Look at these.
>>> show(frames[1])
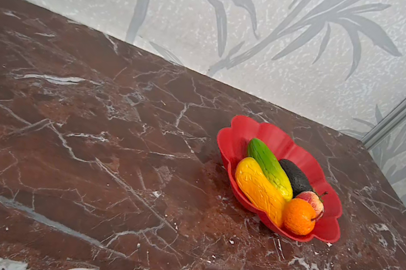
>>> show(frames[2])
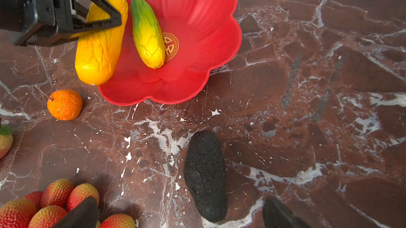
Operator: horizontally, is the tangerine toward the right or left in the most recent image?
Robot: left
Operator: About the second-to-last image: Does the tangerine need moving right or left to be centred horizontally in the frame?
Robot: left
